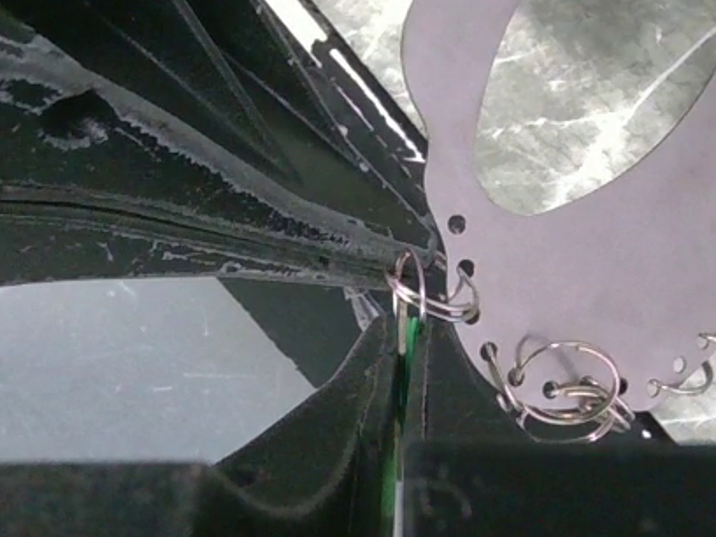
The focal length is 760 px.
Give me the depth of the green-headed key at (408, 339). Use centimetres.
About 12.9cm
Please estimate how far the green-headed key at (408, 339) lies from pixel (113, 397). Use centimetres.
About 32.4cm
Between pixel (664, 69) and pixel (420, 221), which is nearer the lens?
Pixel (420, 221)
